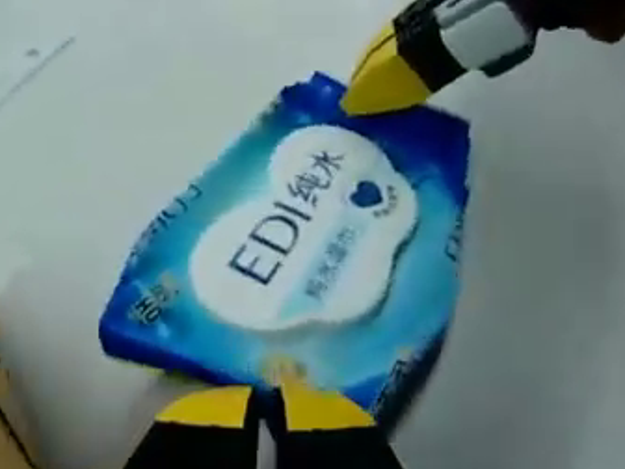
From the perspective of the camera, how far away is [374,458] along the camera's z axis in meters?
0.075

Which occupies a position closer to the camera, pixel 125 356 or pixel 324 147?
pixel 125 356

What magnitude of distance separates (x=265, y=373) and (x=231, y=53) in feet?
0.815

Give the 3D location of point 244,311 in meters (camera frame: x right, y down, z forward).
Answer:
(-0.023, 0.027, 0.133)

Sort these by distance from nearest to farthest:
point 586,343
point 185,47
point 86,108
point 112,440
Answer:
point 112,440, point 586,343, point 86,108, point 185,47

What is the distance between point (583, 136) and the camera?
247mm

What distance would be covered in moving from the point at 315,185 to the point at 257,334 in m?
0.071

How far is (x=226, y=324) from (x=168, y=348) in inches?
0.84

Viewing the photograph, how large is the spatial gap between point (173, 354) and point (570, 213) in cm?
23.6

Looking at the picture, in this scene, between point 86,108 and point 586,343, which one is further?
point 86,108

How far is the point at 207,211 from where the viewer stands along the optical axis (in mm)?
155

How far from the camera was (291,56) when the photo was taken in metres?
0.275

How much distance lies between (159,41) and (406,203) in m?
0.257

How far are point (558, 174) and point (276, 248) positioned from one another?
0.668 feet

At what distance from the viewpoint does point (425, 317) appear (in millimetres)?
146

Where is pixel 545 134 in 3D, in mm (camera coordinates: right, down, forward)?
(173, -68, 245)

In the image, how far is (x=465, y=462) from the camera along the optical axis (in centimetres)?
14.9

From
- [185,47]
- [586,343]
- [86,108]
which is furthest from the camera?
[185,47]

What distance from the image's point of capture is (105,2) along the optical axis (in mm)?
333

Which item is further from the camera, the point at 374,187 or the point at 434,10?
the point at 374,187

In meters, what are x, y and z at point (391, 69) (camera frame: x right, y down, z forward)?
(0.035, -0.069, 0.155)

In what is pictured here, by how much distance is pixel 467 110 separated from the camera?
0.826ft

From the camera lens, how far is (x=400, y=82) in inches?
6.27
